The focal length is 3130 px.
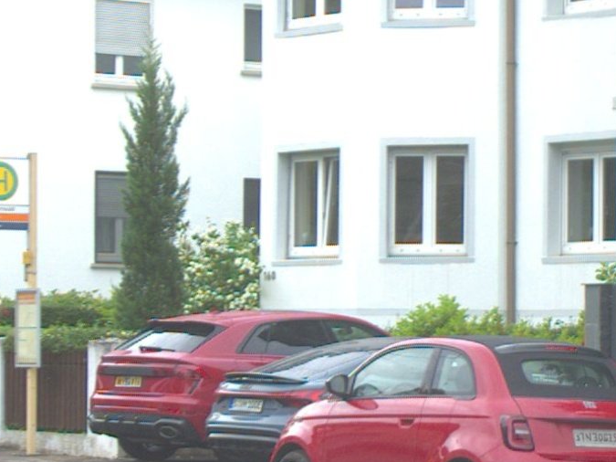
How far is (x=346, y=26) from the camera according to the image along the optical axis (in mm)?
42168

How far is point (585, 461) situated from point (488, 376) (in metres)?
0.99

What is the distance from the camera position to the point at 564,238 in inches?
1607

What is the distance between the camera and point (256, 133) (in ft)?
172

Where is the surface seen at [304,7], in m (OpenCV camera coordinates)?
(-0.06, -3.03, 42.97)

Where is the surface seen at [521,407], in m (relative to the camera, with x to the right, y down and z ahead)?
(1.47, 1.21, 21.61)

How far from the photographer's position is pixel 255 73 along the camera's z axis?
5231 cm

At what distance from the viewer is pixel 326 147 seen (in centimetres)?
4309

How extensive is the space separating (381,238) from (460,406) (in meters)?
19.4

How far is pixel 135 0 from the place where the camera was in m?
51.1

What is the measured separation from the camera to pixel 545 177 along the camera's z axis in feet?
135

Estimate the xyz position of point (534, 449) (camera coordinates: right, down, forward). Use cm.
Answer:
(154, 148, 2139)

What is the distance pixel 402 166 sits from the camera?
41.4 meters

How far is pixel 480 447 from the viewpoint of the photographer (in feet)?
72.1

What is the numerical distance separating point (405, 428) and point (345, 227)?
776 inches
